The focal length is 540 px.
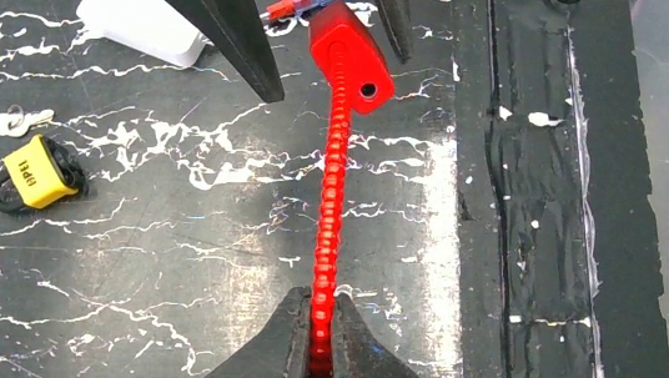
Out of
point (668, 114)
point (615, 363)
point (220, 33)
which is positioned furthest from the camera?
point (668, 114)

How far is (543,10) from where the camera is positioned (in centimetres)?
48.8

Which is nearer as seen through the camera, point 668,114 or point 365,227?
point 365,227

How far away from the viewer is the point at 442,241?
0.42 metres

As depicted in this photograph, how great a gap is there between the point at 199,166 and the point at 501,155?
0.25 metres

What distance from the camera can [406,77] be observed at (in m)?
0.47

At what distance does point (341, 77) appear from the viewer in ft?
0.57

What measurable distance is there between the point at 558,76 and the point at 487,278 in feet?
0.61

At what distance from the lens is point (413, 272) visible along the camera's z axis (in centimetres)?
41.3

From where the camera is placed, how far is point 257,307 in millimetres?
403

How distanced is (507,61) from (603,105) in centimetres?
8.7

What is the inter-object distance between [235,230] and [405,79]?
190 mm

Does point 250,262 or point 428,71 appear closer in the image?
point 250,262

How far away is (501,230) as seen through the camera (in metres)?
0.43

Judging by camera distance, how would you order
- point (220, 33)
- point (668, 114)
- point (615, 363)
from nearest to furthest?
point (220, 33) < point (615, 363) < point (668, 114)

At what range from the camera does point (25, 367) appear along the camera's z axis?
1.274 feet

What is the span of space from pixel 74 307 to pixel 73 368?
0.150ft

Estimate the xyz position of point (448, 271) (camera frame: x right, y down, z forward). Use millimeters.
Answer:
(88, 64, 415)

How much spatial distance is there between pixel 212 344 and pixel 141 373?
0.06 meters

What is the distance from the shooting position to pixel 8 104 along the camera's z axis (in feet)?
1.50

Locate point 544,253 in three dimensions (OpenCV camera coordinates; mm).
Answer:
(165, 51, 421)

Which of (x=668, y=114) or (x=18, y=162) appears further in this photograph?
(x=668, y=114)

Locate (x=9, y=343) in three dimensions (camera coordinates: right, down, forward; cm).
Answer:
(-24.6, 11.7, 39.4)
